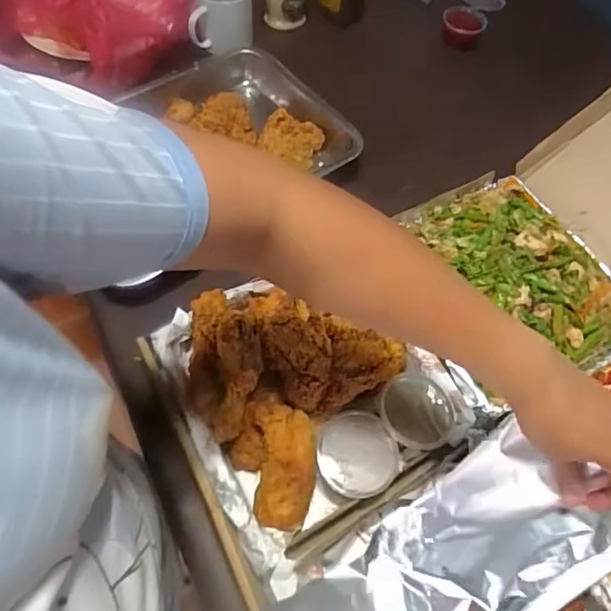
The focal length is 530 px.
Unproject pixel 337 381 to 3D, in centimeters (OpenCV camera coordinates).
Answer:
(2.9, 6.5, 48.3)

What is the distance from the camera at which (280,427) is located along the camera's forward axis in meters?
0.458

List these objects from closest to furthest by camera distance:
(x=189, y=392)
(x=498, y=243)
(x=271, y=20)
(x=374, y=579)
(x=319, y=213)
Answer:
(x=319, y=213)
(x=374, y=579)
(x=189, y=392)
(x=498, y=243)
(x=271, y=20)

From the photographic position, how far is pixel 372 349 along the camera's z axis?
47.4 cm

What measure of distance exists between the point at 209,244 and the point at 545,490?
1.041 feet

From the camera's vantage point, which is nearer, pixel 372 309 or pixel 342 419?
pixel 372 309

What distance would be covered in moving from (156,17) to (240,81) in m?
0.144

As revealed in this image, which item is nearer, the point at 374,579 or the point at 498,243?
the point at 374,579

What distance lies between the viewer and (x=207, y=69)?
2.514ft

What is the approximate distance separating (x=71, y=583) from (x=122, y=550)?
3.9cm

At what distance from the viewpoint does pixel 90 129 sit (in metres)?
0.210

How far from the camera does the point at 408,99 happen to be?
106.3 cm

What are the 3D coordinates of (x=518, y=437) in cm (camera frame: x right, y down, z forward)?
(16.3, 9.9, 41.6)

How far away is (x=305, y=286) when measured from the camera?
0.310 meters

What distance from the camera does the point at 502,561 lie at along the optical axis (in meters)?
0.425

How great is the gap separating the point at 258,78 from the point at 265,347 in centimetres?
44.8

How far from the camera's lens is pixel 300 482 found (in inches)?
18.15

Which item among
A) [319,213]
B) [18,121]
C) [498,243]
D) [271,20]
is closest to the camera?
[18,121]

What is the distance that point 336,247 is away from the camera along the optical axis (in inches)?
11.46

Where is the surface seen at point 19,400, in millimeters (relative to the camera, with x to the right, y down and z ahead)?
(-112, 36, 219)

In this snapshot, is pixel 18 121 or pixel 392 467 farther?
pixel 392 467

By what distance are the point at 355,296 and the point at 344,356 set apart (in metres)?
0.177

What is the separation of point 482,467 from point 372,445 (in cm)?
9.4
